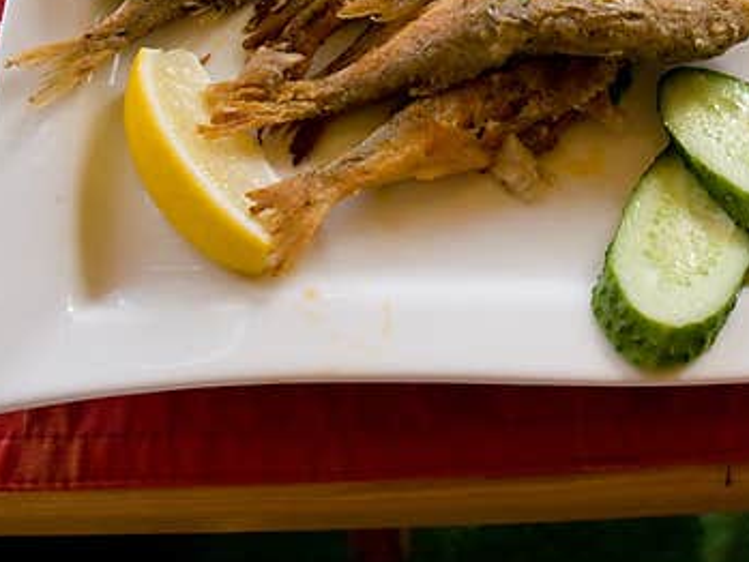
the lemon wedge real width ... 29 mm
distance from camera to the white square plate at <479, 239> ... 463 mm
lens-to-lemon wedge distance ... 457 mm
the lemon wedge long side ... 62 mm
the white square plate at <479, 239> distance from the lemon wedge at <196, 161> ... 73 mm
